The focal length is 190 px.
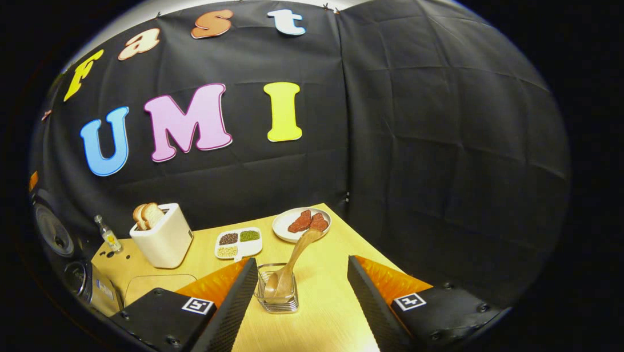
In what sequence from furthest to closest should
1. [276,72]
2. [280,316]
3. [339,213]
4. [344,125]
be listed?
[339,213], [344,125], [276,72], [280,316]

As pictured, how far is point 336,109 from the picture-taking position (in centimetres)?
92.6

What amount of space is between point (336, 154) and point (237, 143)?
0.52 m

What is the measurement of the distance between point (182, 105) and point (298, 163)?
0.61m

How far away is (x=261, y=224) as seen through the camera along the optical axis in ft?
2.12

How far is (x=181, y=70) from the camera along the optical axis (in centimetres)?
49.1

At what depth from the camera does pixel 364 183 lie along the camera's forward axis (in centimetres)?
96.7

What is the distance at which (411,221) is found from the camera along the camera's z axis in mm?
796

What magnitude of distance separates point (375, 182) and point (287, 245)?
1.997ft

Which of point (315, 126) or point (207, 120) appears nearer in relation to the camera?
point (207, 120)

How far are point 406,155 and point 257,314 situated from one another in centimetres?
86.7

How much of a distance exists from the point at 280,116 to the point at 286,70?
27.2cm

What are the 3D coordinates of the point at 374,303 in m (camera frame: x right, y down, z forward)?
(0.036, 0.078, 0.073)

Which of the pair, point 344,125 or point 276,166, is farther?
point 344,125

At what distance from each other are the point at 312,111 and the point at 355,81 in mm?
327

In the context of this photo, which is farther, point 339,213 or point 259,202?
point 339,213

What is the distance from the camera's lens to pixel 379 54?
71.0 centimetres

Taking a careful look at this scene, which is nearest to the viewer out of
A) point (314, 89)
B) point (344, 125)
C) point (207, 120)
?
point (207, 120)

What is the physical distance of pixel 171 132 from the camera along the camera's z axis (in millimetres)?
552

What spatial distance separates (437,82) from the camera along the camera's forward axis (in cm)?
56.9

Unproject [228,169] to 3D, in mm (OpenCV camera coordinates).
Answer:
(-347, -31, 711)

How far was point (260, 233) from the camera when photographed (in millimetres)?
579

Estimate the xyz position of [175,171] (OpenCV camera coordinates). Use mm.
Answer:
(-553, -22, 592)
